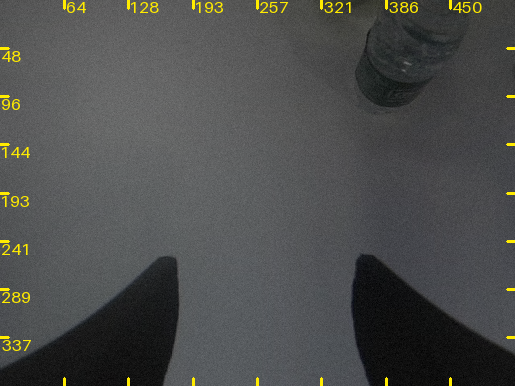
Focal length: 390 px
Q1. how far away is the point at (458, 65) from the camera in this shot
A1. 37.4 cm

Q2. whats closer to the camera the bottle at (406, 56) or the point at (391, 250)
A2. The bottle at (406, 56)

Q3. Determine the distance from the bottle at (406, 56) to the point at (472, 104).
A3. 13.2 cm

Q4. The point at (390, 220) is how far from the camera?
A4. 35.8 cm

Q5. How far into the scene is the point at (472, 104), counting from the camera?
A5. 36.7 cm

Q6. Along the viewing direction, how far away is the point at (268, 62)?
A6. 39.4 cm

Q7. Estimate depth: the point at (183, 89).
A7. 39.8 cm

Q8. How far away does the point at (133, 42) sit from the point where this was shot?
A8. 41.2 cm

